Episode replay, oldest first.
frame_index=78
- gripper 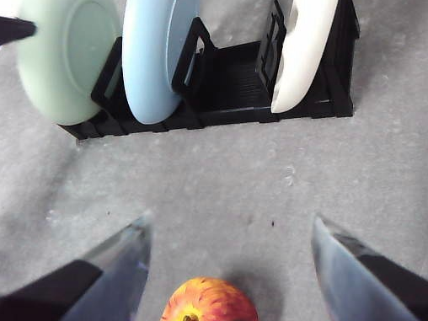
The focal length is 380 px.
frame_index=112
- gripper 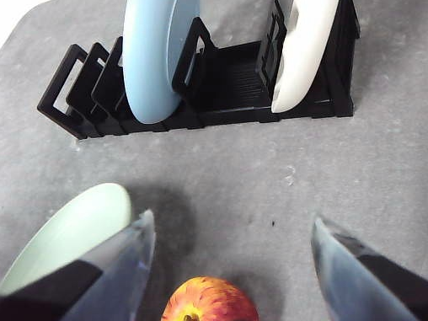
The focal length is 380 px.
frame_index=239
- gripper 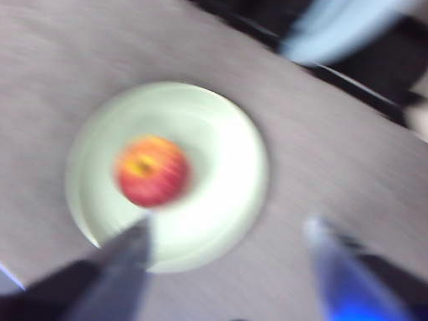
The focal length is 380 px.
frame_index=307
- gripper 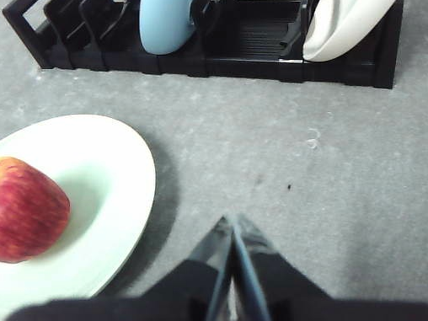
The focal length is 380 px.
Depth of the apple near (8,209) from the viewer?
The apple near (8,209) has a depth from the camera of 0.254 m.
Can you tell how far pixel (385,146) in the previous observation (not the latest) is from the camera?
The camera depth at pixel (385,146) in the previous observation (not the latest) is 0.401 m.
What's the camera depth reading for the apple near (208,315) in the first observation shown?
The range from the camera to the apple near (208,315) in the first observation shown is 0.274 m.
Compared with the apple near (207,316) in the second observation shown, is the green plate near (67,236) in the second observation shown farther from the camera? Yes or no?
yes
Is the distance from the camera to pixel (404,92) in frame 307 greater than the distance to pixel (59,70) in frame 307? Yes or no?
no
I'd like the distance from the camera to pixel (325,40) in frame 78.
From where the picture was taken, pixel (325,40) in frame 78 is about 0.275 m away.
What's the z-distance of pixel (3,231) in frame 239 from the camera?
The distance from the camera to pixel (3,231) in frame 239 is 0.426 m.
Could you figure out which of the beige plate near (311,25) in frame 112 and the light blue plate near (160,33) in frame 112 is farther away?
Of the beige plate near (311,25) in frame 112 and the light blue plate near (160,33) in frame 112, the camera is farther from the light blue plate.
